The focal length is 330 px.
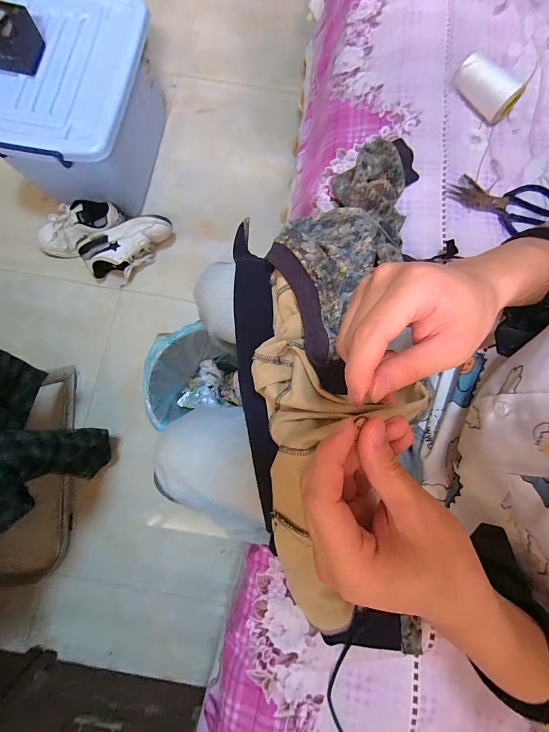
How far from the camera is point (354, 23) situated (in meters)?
0.65

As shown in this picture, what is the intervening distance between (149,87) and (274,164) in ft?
1.41

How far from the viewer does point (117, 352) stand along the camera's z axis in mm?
962

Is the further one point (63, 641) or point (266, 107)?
point (266, 107)

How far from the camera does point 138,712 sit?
683 millimetres

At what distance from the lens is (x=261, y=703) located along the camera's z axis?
424mm

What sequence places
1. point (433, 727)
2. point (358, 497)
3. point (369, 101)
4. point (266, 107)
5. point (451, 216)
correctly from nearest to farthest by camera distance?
point (358, 497) → point (433, 727) → point (451, 216) → point (369, 101) → point (266, 107)

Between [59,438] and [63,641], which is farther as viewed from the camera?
[63,641]

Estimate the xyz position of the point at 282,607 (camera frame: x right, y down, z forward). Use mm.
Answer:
(12, 333, 448)

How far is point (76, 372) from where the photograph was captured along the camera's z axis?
900 mm

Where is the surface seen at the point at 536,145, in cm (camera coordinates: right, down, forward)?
(46.1, -38.9, 57.4)

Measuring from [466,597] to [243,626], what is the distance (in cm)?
40.9

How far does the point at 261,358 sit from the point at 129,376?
0.72 meters

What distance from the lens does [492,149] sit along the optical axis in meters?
0.57

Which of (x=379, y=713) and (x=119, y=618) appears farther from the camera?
(x=119, y=618)

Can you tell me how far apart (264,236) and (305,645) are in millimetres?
1008

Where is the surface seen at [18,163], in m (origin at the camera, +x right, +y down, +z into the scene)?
(-0.608, -0.482, 0.776)

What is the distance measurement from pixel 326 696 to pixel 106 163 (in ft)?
3.66

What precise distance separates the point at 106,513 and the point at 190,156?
1102mm

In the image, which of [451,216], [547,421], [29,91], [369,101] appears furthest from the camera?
[29,91]

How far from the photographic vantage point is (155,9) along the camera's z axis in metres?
1.06

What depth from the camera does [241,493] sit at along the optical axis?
389 millimetres

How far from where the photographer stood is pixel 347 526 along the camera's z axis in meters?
0.15
